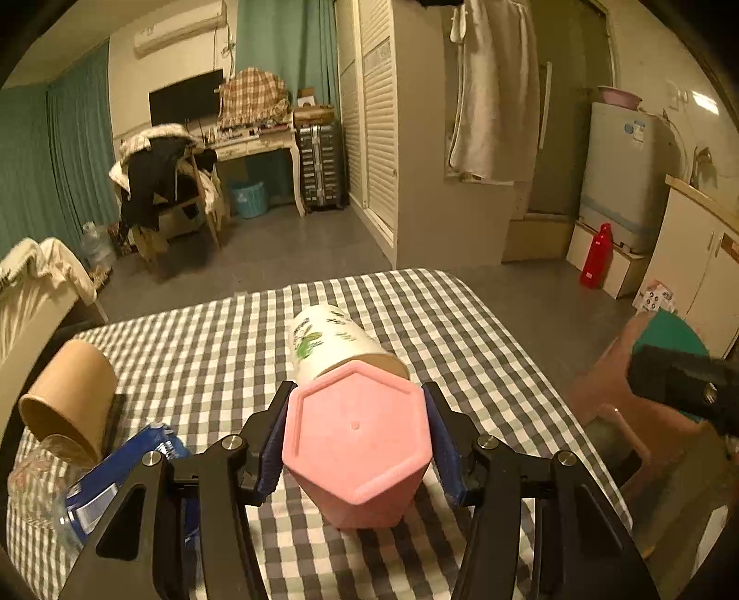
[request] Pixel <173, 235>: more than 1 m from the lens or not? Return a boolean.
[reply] true
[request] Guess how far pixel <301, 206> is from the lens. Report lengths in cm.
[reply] 211 cm
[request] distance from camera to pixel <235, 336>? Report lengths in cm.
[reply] 27 cm
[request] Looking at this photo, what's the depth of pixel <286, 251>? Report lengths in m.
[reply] 1.63 m
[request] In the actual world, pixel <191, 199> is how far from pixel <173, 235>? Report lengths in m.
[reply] 0.70 m
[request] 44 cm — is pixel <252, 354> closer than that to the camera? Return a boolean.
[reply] true
